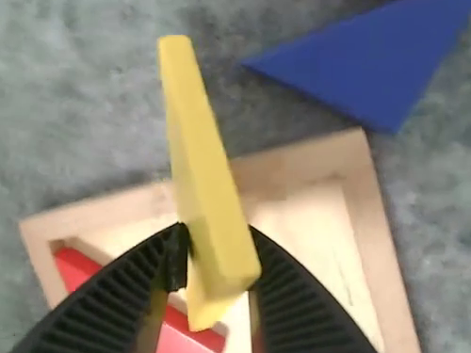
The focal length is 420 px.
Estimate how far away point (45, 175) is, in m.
0.157
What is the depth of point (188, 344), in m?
0.153
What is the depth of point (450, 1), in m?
0.107
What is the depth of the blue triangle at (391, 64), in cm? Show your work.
Real size ~ 2.8 cm
Edge pixels: (371, 11), (410, 110)
Size in pixels = sqrt((410 - 371)**2 + (110 - 11)**2) = 106 px
Distance = focal length * real size / size in pixels = 420 * 2.8 / 106 = 11.1 cm
